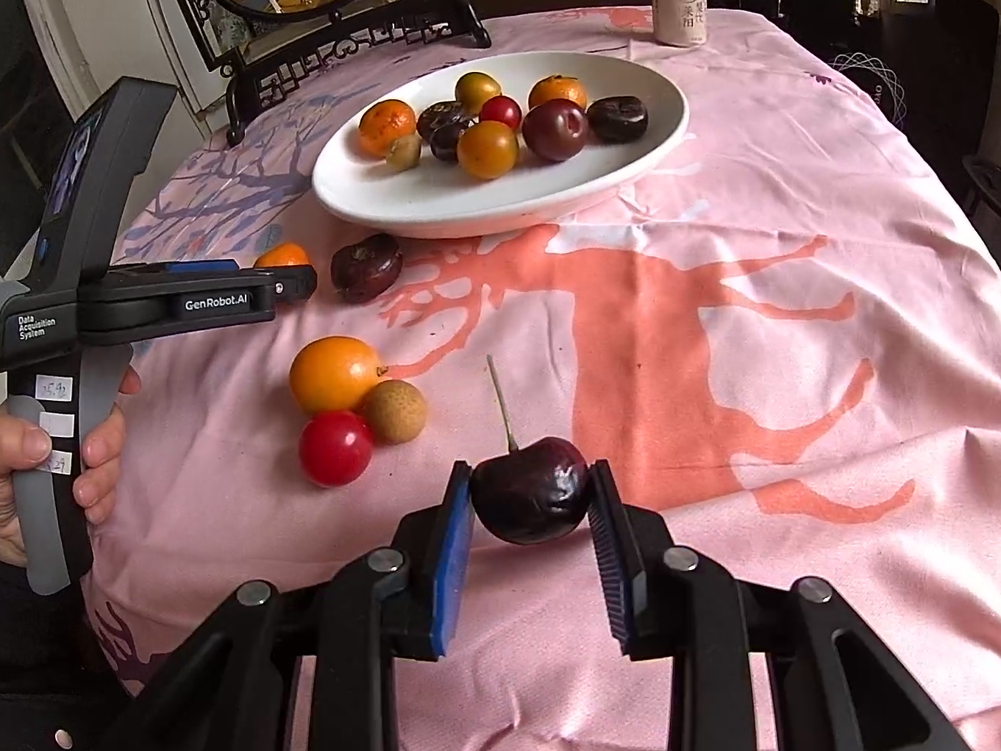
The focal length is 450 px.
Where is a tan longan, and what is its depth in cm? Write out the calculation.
Location: (396, 411)
Opposite edges: (379, 383), (413, 439)
Span in the image = √((413 - 379)² + (439 - 383)²) = 66 px
Physical span ≈ 2.5 cm
Depth = focal length × physical span / span in the image = 450 × 2.5 / 66 = 17.0 cm
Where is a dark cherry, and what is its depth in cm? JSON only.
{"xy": [532, 490], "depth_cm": 10.5}
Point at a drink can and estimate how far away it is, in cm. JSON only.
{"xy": [680, 9], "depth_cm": 37.2}
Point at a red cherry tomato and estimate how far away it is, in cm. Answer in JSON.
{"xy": [335, 446], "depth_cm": 15.2}
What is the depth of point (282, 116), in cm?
48.0
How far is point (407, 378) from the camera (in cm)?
19.3
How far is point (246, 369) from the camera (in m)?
0.212
